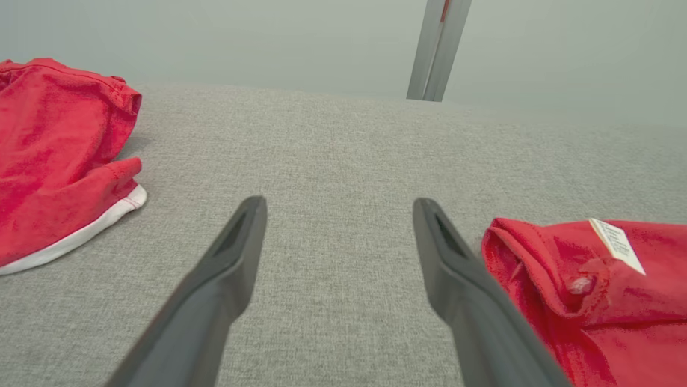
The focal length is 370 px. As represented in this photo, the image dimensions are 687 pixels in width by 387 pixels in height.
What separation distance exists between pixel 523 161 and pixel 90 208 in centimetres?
33.3

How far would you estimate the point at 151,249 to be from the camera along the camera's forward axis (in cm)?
20.9

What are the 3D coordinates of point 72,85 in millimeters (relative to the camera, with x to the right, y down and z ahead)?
(-198, -79, 252)

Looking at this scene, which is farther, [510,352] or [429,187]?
[429,187]

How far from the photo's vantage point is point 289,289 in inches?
7.83

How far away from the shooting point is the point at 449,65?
71.0cm

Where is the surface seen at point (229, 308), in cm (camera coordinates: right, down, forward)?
(-2.4, 2.4, 7.5)

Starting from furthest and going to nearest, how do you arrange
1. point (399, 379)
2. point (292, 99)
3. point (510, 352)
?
point (292, 99)
point (399, 379)
point (510, 352)

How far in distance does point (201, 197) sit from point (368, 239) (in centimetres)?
11.7

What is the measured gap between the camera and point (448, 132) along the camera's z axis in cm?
36.1

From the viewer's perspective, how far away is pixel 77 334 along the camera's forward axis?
0.550 ft

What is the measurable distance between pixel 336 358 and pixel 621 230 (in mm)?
185

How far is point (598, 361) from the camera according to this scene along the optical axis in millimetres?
180

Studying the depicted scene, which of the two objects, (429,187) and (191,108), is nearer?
(429,187)

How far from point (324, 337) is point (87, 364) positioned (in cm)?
11.1

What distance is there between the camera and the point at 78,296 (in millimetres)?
182

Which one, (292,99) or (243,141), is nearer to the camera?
(243,141)

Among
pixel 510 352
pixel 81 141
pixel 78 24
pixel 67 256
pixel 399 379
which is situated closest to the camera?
pixel 510 352

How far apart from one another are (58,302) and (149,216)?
0.226 ft

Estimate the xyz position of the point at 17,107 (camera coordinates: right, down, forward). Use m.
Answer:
(-0.226, -0.060, 0.235)

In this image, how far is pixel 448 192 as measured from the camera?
0.915ft

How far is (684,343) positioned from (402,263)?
15.1 centimetres

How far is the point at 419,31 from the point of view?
0.668 meters
